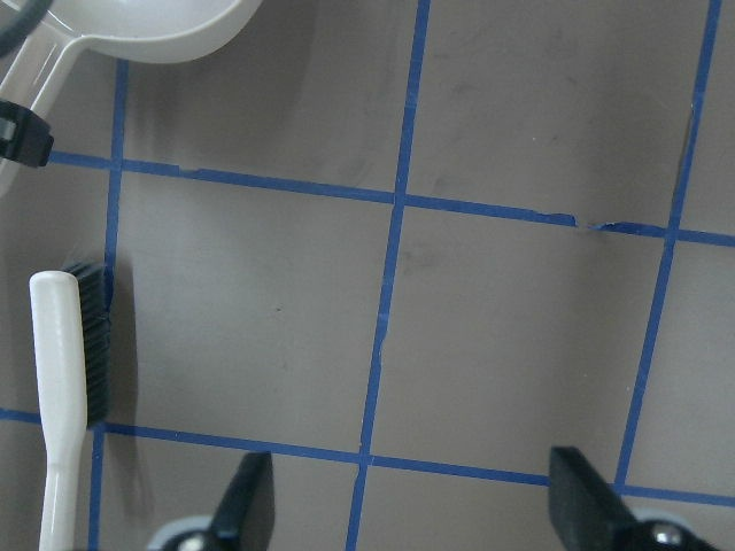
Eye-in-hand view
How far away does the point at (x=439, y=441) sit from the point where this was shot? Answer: Somewhere near 19.0 inches.
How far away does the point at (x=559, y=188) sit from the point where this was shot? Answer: Somewhere near 17.7 inches.
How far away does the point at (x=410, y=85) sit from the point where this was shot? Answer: Somewhere near 17.3 inches.
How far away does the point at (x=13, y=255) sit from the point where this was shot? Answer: Somewhere near 18.2 inches.
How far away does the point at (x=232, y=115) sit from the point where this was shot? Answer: Somewhere near 17.5 inches.
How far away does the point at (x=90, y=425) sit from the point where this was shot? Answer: Somewhere near 18.4 inches.
